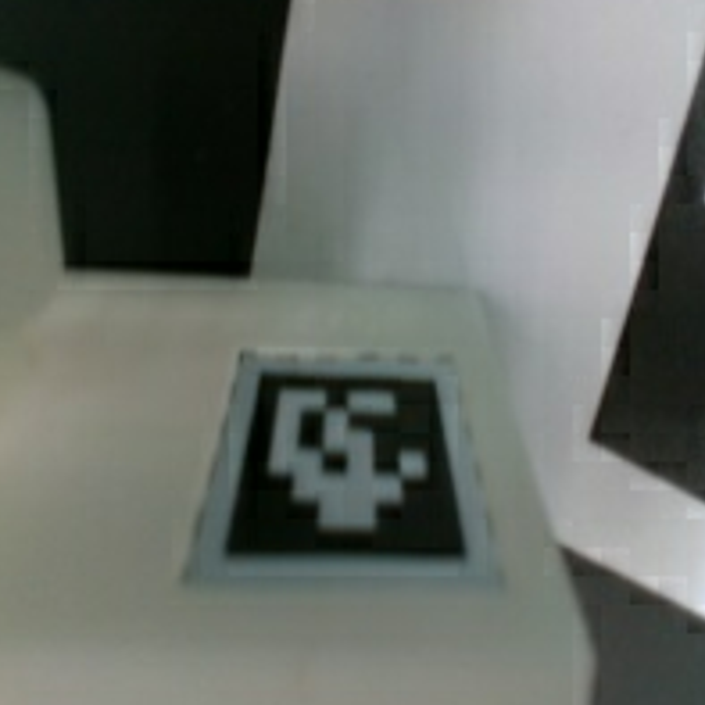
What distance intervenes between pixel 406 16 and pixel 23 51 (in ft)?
0.166

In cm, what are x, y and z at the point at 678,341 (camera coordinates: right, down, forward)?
(5.0, -0.1, 8.5)

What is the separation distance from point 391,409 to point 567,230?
35 mm

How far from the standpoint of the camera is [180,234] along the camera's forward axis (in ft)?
0.268

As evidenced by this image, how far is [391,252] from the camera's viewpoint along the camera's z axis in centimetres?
8.2

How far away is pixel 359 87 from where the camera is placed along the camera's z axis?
0.252 ft

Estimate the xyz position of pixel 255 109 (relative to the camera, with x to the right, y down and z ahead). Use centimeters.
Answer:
(-1.3, -1.9, 7.8)

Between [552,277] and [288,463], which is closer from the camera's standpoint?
[288,463]

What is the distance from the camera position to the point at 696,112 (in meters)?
0.077

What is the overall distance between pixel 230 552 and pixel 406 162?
0.141 ft

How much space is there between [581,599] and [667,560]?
0.015 meters

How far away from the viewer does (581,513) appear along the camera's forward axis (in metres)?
0.091

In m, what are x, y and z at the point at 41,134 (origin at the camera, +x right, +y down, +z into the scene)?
(-0.031, -0.012, 0.058)

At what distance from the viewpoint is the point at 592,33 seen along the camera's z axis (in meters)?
0.075

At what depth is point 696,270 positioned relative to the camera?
8.2 centimetres

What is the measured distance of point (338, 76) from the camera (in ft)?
0.251

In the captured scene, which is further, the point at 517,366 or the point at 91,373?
the point at 517,366

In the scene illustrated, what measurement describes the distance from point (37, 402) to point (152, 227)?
24 mm

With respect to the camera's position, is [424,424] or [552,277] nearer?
[424,424]

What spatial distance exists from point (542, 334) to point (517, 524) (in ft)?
0.122

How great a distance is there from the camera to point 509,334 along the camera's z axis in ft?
0.278
